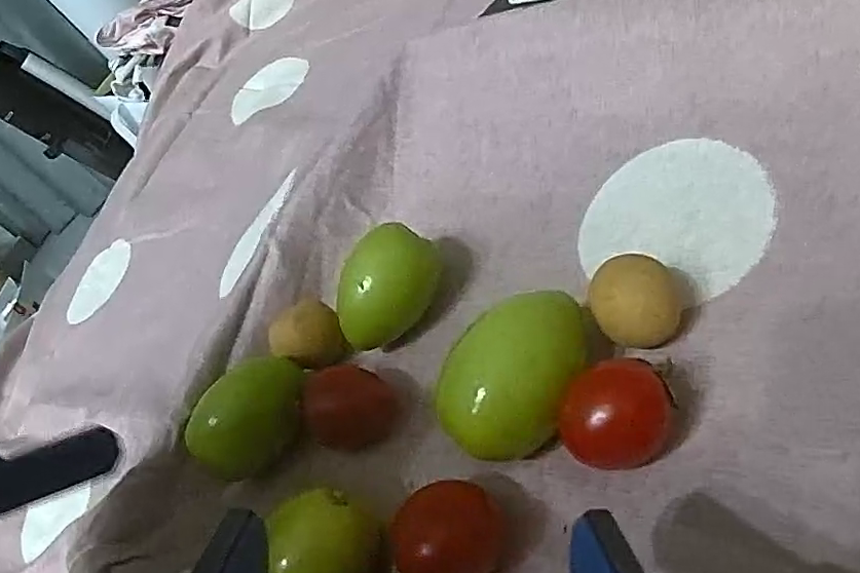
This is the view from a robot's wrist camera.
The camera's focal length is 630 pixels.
Input: how long is the thing, the green fruit at (499, 389)
Output: About 4.8 cm.
Input: Depth reading at the green fruit at (499, 389)?
Output: About 15.8 cm.
Input: Distance, the green fruit at (499, 389) to the tomato at (448, 533)?
Output: About 3.8 cm.
Input: In this image, is the green fruit at (499, 389) narrower than 4.5 cm? True or false?
Output: True.
Input: What distance separates the tomato at (448, 533) from the camera?
Output: About 15.1 cm.
